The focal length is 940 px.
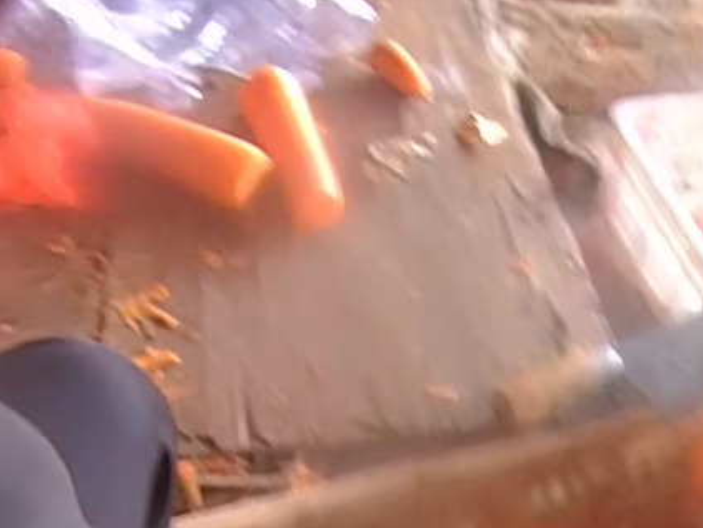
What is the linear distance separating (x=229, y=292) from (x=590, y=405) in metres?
0.287

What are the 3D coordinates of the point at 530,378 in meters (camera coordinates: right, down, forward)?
(0.125, 0.080, 0.652)

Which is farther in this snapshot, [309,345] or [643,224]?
[643,224]

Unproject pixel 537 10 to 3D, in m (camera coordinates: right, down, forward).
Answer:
(0.237, -0.321, 1.216)

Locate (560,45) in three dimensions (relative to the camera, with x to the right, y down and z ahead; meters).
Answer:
(0.269, -0.279, 1.222)

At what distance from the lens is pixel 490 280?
77.2cm

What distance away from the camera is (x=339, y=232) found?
2.598 feet

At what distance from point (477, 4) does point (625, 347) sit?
60.6cm

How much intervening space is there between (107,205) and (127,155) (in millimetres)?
47

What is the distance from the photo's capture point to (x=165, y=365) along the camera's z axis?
2.220ft

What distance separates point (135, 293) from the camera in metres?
0.721

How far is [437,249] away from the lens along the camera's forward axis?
799mm

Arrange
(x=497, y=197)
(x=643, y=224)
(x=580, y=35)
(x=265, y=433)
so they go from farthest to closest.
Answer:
1. (x=580, y=35)
2. (x=643, y=224)
3. (x=497, y=197)
4. (x=265, y=433)

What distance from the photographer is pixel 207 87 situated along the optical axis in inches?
36.11

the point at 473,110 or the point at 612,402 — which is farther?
the point at 473,110

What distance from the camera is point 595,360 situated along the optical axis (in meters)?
0.654

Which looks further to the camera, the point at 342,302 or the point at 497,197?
the point at 497,197

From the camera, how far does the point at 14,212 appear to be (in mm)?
774

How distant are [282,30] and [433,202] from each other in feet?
0.893

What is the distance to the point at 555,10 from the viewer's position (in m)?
1.218

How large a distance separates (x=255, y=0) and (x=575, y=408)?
0.537m

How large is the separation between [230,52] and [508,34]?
37.6 centimetres

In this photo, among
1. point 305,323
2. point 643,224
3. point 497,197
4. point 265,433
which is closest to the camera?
point 265,433
